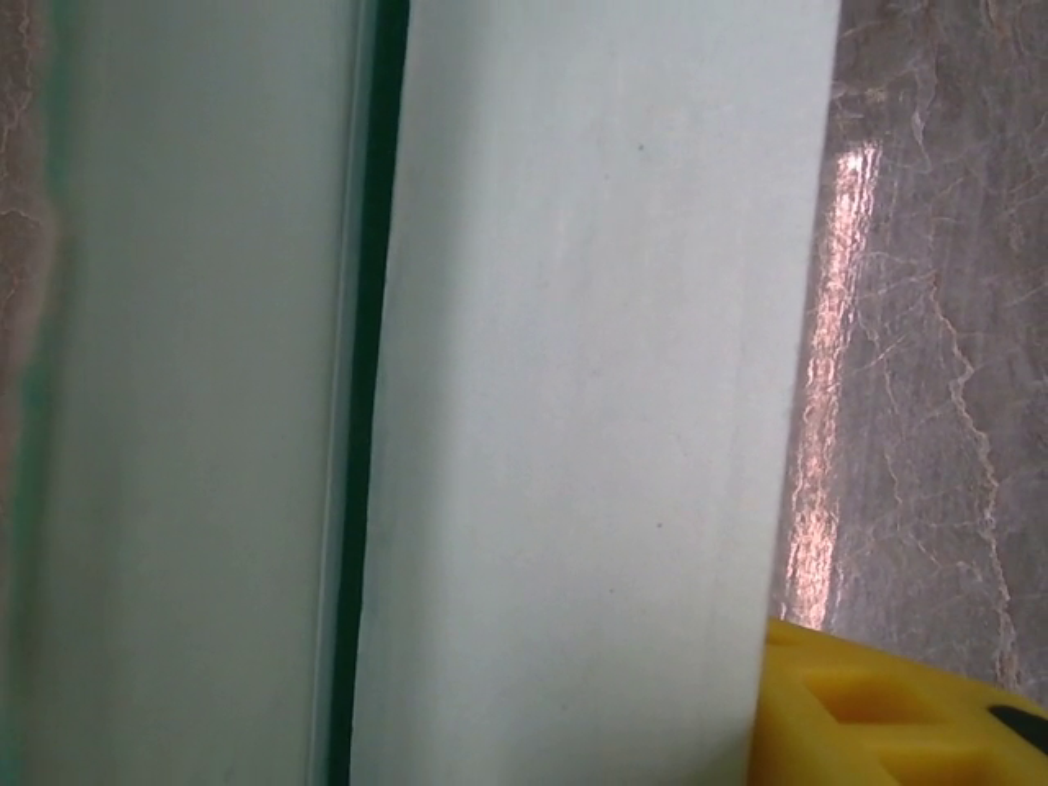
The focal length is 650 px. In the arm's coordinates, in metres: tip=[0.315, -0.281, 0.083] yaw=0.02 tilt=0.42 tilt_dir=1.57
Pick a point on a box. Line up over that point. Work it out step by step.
Box: pixel (573, 410)
Spot straight below the gripper: (524, 632)
Gap right in the picture ≈ 0.006 m
Gap up in the picture ≈ 0.034 m
Picture right, in the arm's axes = (cos(yaw), sin(yaw)) = (cos(0.02), sin(0.02)) = (1.000, 0.020)
Picture up, in the arm's axes = (-sin(yaw), cos(yaw)) = (-0.020, 1.000)
Move = gap right × picture right + gap up × picture up = 0.006 × (1.000, 0.020) + 0.034 × (-0.020, 1.000) = (0.005, 0.034) m
New position = tip + move = (0.315, -0.281) + (0.005, 0.034) = (0.320, -0.247) m
Distance to move = √(0.005² + 0.034²) = 0.034 m
Lined up before moving (within 0.02 m)? 0.034 ≥ 0.02, so no
